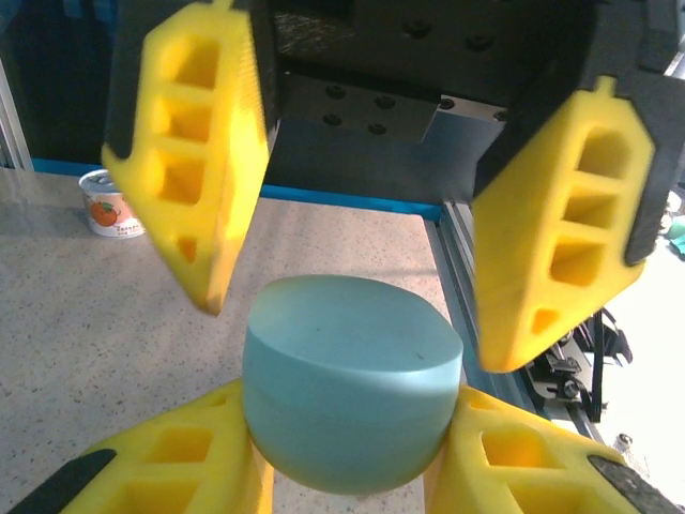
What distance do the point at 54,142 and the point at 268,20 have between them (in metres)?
0.76

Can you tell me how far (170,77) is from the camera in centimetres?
8.6

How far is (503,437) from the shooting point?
0.07 m

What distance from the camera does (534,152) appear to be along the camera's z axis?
0.10 m

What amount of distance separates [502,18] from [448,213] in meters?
0.60

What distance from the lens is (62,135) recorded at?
26.86 inches

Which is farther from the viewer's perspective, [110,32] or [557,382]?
[110,32]

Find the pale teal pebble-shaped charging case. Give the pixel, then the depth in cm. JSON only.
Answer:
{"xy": [353, 396], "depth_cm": 5.9}

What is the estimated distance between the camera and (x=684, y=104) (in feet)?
0.28

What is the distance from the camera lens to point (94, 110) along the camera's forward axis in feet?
2.16

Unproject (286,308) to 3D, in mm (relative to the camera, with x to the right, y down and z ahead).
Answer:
(-10, 10, 77)

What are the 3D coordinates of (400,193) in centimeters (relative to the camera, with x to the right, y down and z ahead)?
(10.0, -10.8, 71.2)

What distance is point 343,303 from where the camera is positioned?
0.265ft

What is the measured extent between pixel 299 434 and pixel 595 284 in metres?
0.07

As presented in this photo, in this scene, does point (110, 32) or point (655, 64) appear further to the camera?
point (110, 32)

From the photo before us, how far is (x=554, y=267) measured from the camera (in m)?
0.10

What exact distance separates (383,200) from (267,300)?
0.65 metres

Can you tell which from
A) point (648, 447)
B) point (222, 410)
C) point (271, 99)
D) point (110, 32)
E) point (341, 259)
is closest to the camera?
point (222, 410)
